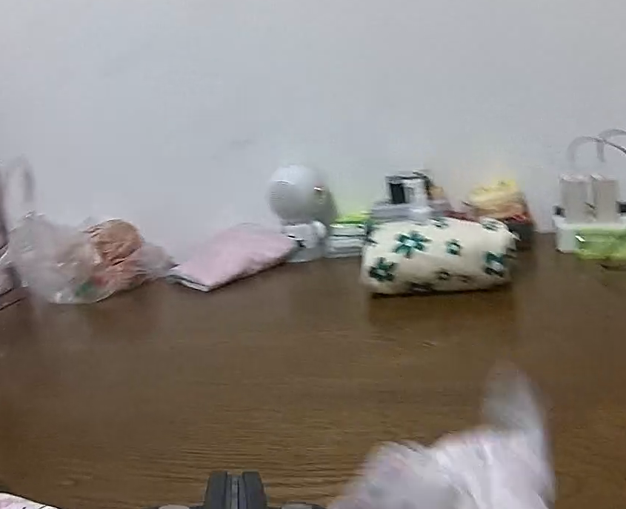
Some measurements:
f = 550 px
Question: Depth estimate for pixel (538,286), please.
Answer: Looks like 520 mm.

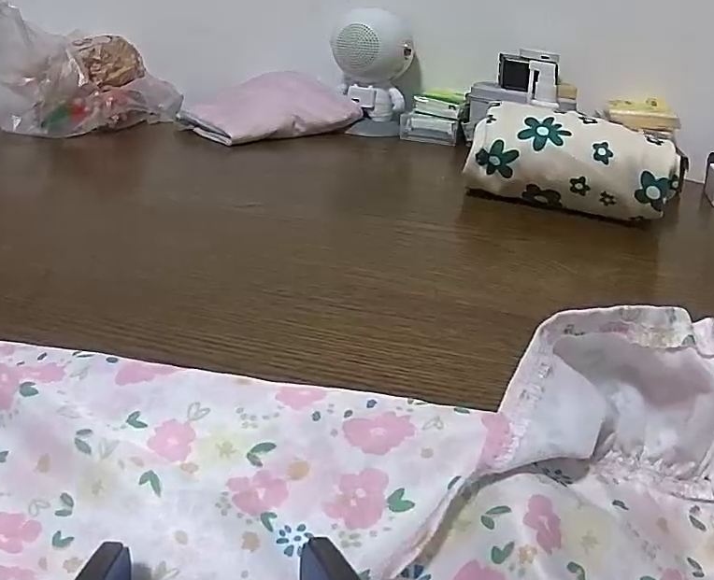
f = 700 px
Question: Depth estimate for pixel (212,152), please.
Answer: Looks like 592 mm.

